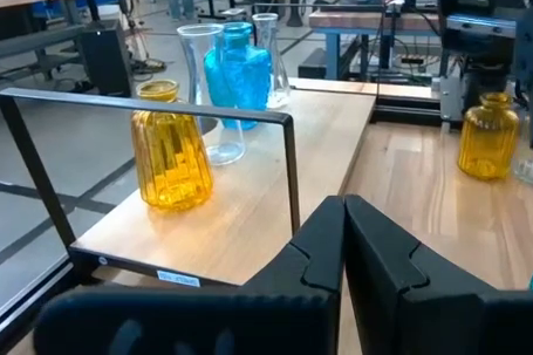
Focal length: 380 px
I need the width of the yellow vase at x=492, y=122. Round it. 6 cm
